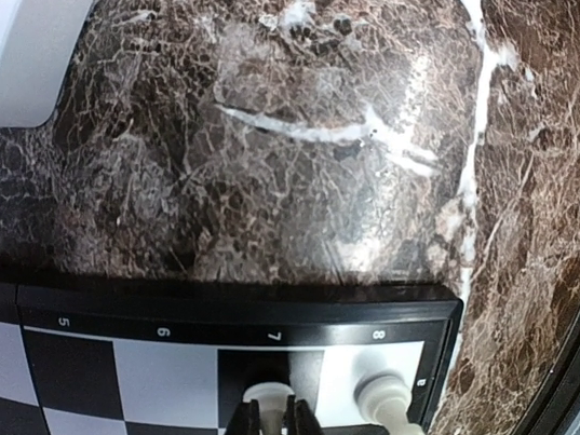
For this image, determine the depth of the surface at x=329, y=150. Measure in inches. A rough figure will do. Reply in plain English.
4 inches from the camera.
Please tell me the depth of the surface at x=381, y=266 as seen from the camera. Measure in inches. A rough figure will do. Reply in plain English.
The surface at x=381, y=266 sits about 5 inches away.
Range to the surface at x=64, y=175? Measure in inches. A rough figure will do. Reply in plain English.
Looks like 4 inches.
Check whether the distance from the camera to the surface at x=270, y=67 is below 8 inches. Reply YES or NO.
YES
